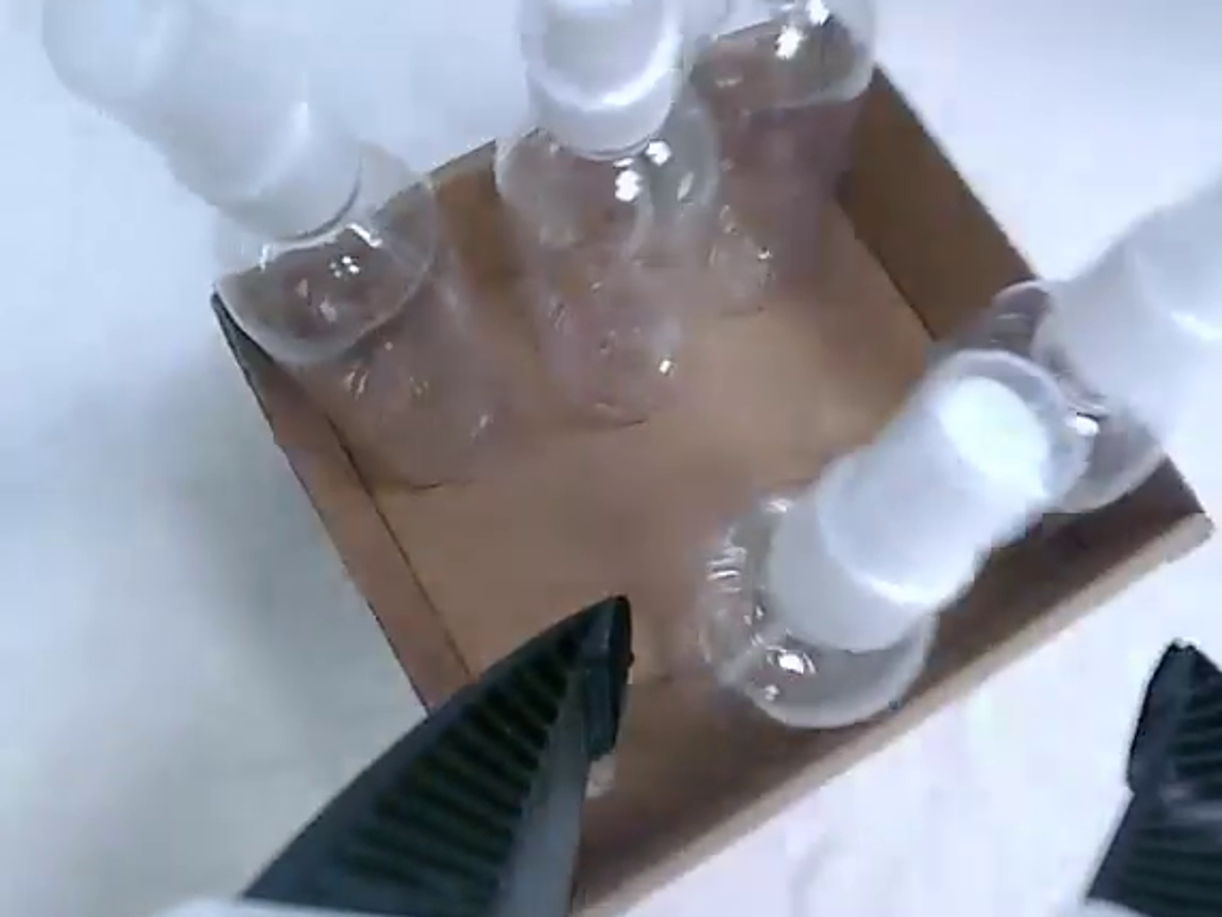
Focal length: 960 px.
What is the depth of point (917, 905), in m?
0.235
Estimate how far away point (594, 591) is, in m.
0.249
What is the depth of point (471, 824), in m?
0.094
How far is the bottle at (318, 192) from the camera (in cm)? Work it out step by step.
Physical size ≈ 3.1 cm
Endpoints: (223, 262), (379, 149)
Size in pixels = sqrt((379 - 223)^2 + (262 - 149)^2) = 193 px
Depth = focal length * physical size / size in pixels = 960 * 3.1 / 193 = 15.4 cm
